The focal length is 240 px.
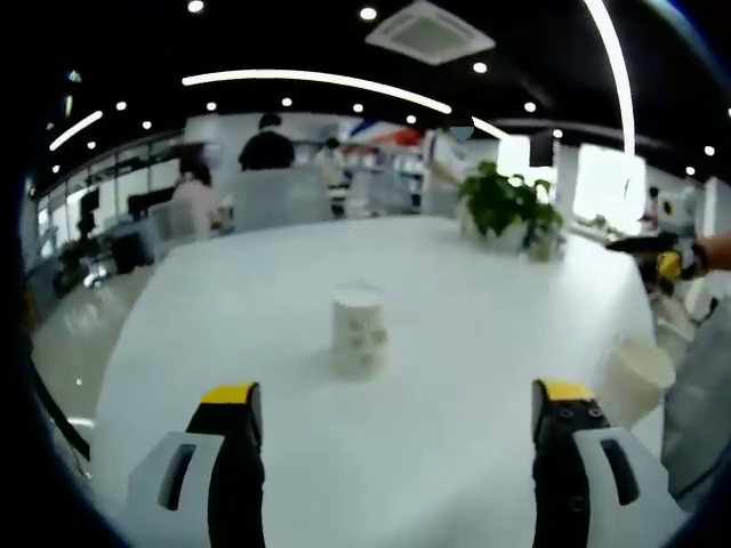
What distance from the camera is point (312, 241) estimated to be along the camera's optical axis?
72.4 centimetres

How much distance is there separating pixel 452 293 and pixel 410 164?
568.5cm

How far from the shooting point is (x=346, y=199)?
2581 millimetres

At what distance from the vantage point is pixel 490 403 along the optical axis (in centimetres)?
21.0

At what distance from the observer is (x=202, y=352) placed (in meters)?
0.235

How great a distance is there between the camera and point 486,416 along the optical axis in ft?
0.641

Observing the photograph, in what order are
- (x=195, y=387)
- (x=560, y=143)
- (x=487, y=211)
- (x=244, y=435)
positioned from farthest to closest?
(x=560, y=143) > (x=487, y=211) > (x=195, y=387) > (x=244, y=435)

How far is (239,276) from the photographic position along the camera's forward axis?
0.453 metres

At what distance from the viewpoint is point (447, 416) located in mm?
199

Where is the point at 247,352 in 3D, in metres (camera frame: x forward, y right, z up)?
(0.255, -0.176, -0.088)

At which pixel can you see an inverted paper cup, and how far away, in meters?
(359, 332), 0.226 meters

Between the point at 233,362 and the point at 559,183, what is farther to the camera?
the point at 559,183

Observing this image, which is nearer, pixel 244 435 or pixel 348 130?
pixel 244 435

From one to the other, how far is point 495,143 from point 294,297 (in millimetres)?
6425

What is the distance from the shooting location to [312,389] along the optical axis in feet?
0.717

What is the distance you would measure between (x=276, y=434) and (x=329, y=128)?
546.3 centimetres

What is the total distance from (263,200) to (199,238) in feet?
3.442

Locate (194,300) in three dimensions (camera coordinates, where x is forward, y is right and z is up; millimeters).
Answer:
(343, -361, -36)
